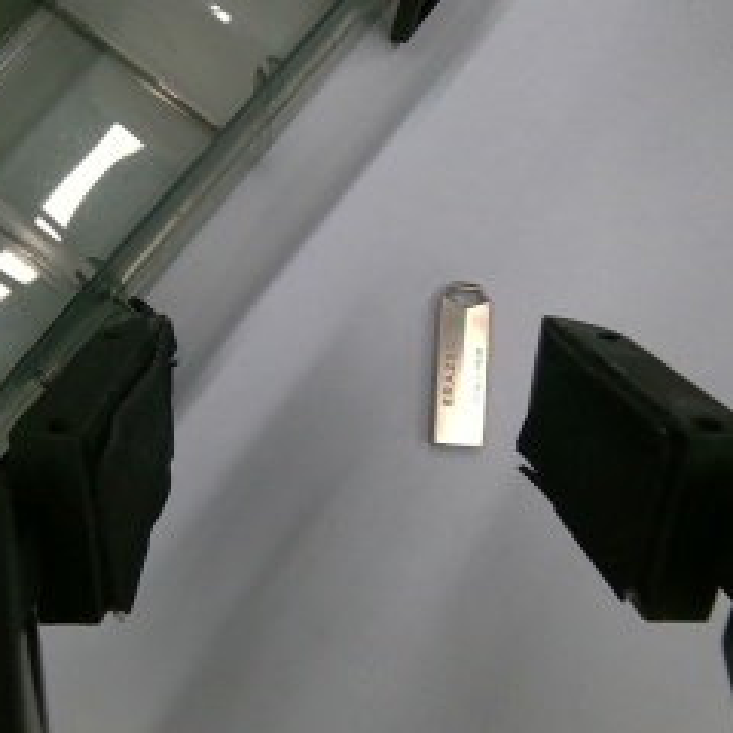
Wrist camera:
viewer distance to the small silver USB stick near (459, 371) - 0.157m
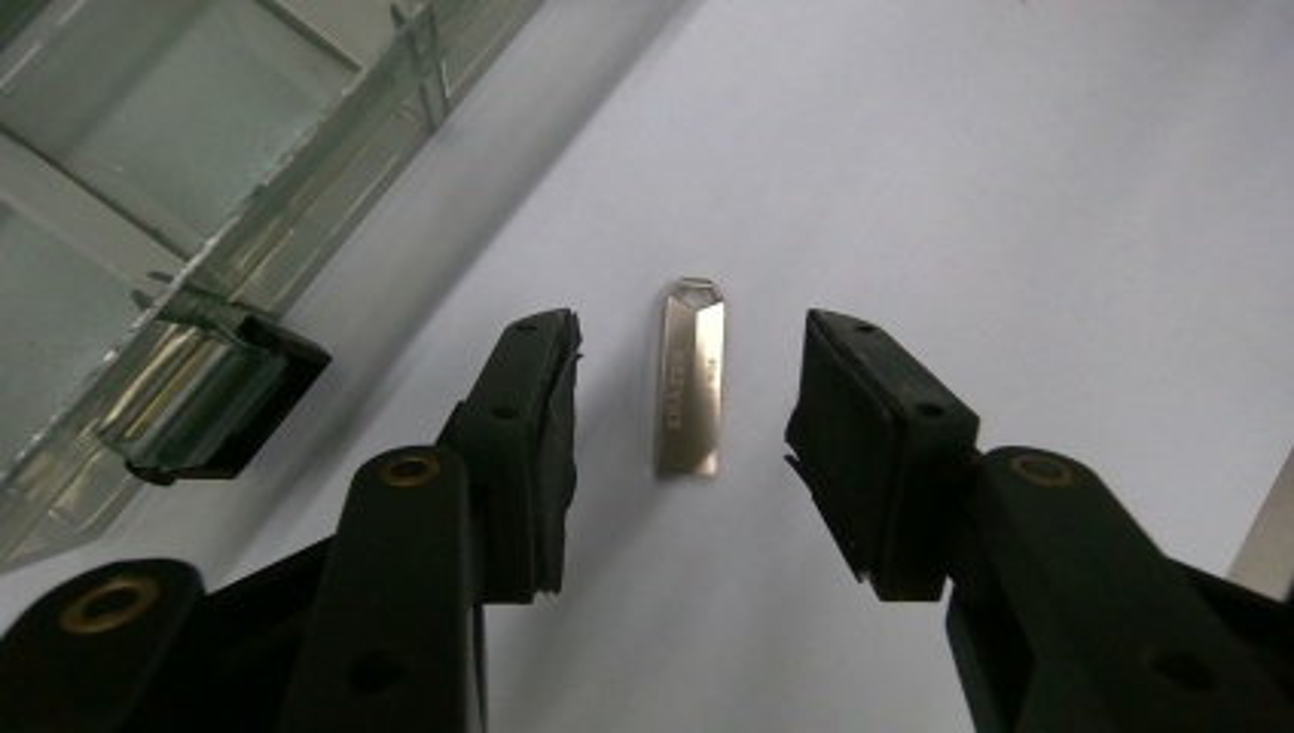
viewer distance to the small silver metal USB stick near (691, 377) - 0.131m
